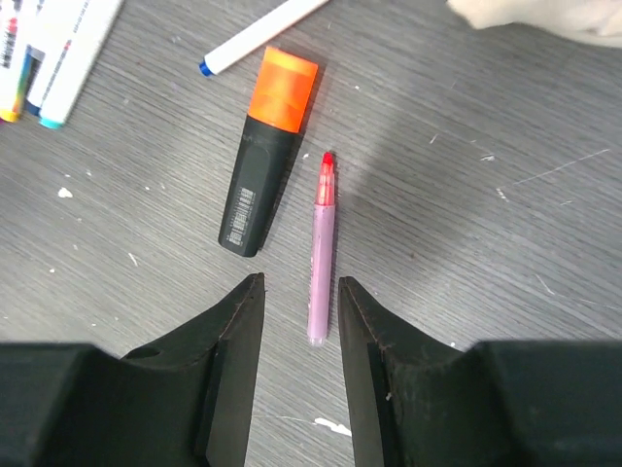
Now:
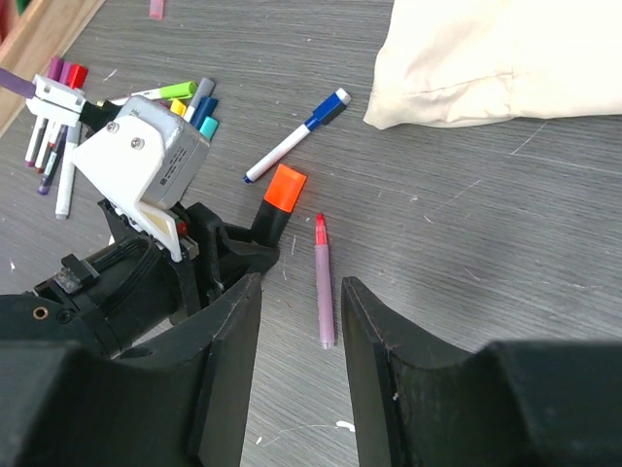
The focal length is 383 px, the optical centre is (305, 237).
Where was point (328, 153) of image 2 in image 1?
[357, 47]
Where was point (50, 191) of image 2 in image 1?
out of view
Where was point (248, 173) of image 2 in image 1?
[208, 58]
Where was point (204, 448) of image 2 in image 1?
on the gripper
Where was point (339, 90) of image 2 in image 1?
out of view
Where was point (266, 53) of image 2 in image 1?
out of view
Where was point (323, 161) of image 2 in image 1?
[344, 62]
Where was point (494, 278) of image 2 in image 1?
[575, 296]
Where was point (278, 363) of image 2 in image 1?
hidden
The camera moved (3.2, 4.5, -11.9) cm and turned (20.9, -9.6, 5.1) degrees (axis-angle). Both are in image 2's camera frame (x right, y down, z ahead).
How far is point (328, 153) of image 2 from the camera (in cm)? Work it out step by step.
Same point in image 1: (357, 47)
Lens distortion: small
With the camera's turn undone = (357, 47) rotated by (-20.9, 9.6, -5.1) degrees = (406, 191)
Disparity in x = 406 - 328 = 78 px
Pixels from centre = 406 - 305 = 101 px
Depth = (focal length * move right - pixels from centre * move ahead) / disparity = (383 * 3.2 - 101 * (-11.9)) / 78 = (1225.6 - (-1201.9)) / 78 = 2427.5 / 78 = 31.1 cm
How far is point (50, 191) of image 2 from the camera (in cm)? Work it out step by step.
Same point in image 1: out of view, so can't triangulate
Depth ~ 48.0 cm
